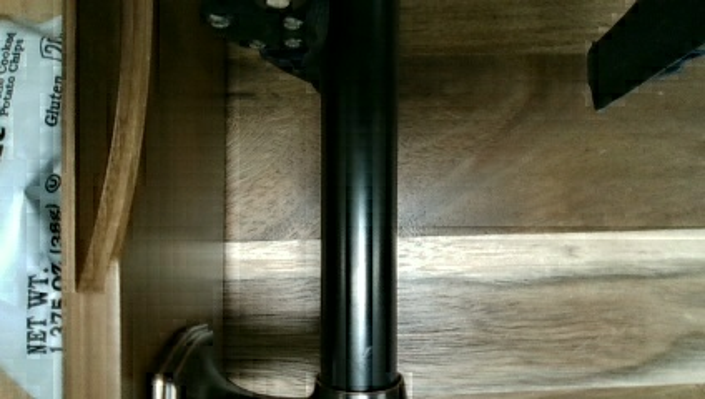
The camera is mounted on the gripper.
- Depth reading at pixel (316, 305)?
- Approx. 20.3 centimeters.
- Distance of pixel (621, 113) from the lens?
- Approx. 20.7 centimeters.
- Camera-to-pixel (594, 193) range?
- Approx. 20.7 centimeters.
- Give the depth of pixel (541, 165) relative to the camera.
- Approx. 20.5 centimeters.
